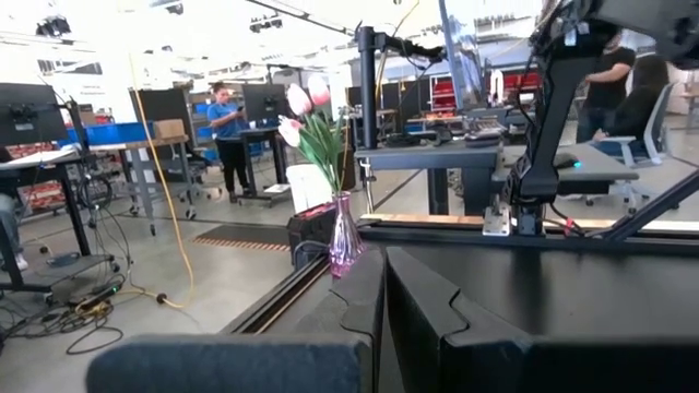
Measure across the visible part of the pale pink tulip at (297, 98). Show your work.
Actual size ~ 5.4 cm
Endpoints: (290, 84), (304, 113)
Apparent size = sqrt((304 - 290)**2 + (113 - 84)**2) = 32 px
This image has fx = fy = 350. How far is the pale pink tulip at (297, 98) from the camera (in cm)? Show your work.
Distance = focal length * actual size / apparent size = 350 * 5.4 / 32 = 59.1 cm
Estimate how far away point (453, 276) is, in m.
0.595
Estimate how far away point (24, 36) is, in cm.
484.4
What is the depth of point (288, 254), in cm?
292.7
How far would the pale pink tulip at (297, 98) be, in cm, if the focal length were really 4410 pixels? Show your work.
Distance = focal length * actual size / apparent size = 4410 * 5.4 / 32 = 744.2 cm
